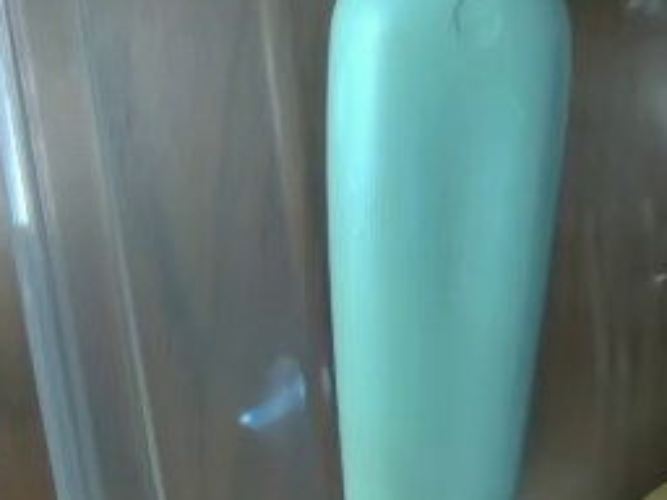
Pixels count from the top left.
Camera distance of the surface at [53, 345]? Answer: About 20 cm
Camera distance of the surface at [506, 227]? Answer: About 6 cm
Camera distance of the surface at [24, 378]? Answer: About 20 cm
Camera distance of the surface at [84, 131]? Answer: About 20 cm
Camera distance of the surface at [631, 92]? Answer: About 18 cm
